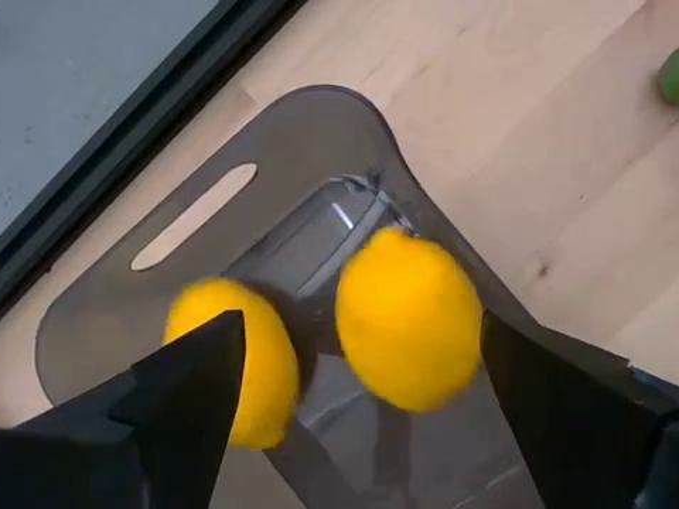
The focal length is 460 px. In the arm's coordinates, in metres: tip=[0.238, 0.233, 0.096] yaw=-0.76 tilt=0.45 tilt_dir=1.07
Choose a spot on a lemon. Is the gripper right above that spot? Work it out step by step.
Lemon: pixel (408, 306)
Going straight down, the gripper lands at: (369, 328)
Gap right in the picture ≈ 0.013 m
Gap up in the picture ≈ 0.008 m
Picture right, in the arm's axes = (cos(yaw), sin(yaw)) = (cos(-0.76), sin(-0.76)) = (0.725, -0.689)
Picture up, in the arm's axes = (-sin(yaw), cos(yaw)) = (0.689, 0.725)
Move = gap right * picture right + gap up * picture up = 0.013 * (0.725, -0.689) + 0.008 * (0.689, 0.725) = (0.015, -0.003) m
Target = tip + move = (0.238, 0.233) + (0.015, -0.003) = (0.253, 0.230) m
Length of the move = sqrt(0.015^2 + (-0.003)^2) = 0.015 m
Lined up (within 0.02 m)? 0.015 < 0.02, so yes
